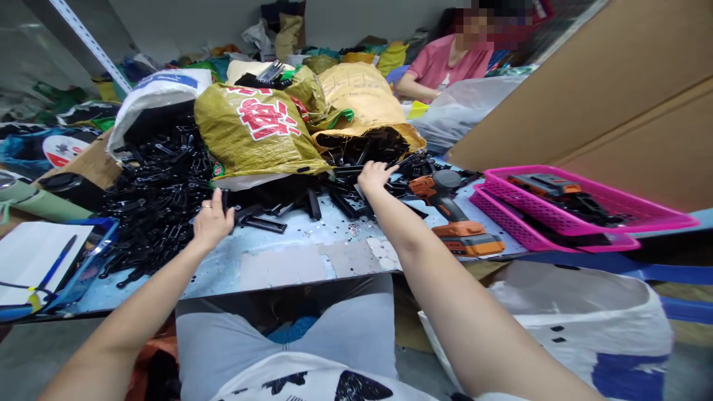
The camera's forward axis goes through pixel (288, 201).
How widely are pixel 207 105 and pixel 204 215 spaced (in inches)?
14.52

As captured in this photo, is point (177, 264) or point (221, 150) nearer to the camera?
point (177, 264)

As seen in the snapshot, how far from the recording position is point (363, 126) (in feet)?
1.851

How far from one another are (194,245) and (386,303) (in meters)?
0.507

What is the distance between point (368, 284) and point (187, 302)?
1.583ft

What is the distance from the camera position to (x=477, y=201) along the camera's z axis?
0.551 meters

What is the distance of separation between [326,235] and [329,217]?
79 mm

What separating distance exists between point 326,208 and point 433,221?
312 millimetres

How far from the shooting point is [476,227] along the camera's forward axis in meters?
0.361

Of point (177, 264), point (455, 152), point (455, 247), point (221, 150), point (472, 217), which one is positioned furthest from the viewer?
point (455, 152)

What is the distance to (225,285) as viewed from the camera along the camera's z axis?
40.7 centimetres

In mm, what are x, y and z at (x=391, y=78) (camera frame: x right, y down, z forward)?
(835, -1318, 1426)

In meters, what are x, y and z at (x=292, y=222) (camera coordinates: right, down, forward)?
(0.013, 0.084, 0.525)

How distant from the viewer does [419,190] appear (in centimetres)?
44.5

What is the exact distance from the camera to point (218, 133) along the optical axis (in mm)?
470

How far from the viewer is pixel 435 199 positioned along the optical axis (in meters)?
0.417

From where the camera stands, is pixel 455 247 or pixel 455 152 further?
pixel 455 152

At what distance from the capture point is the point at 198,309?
455mm

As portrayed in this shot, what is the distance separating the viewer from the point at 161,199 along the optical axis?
0.548 m

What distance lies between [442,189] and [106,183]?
1045mm

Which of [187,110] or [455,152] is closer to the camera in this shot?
[187,110]

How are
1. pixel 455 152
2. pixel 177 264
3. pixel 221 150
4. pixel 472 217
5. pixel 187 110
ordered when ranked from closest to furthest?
pixel 177 264, pixel 221 150, pixel 472 217, pixel 187 110, pixel 455 152

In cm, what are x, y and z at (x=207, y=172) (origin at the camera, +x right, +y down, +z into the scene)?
(-26.1, -12.2, 57.6)
